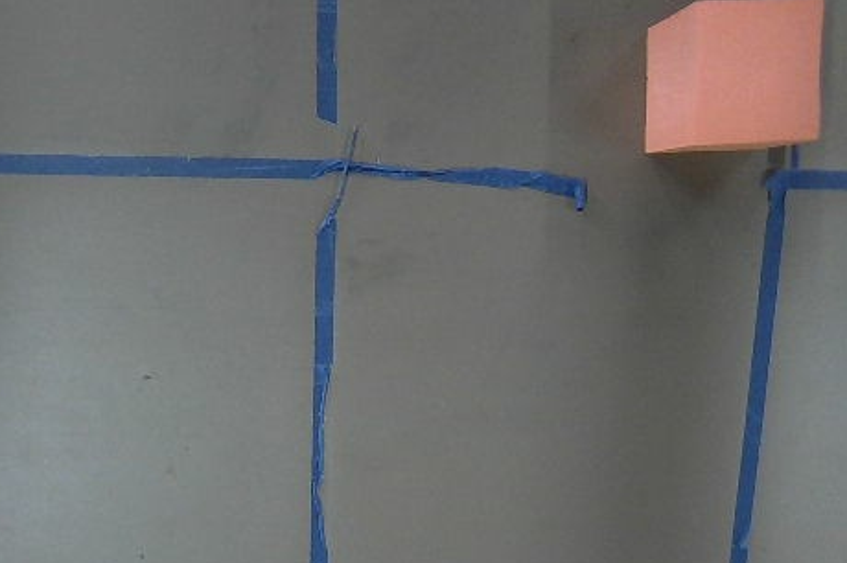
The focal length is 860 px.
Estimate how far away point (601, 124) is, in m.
0.437
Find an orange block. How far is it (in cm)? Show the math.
Location: (731, 63)
Opposite edges: (649, 74), (818, 74)
Span in pixels = 818 - 649 = 169 px
True span ≈ 7.6 cm
Distance from the camera = focal length × true span / span in pixels = 860 × 7.6 / 169 = 38.7 cm
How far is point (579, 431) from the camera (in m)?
0.466
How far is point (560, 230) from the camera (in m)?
0.446
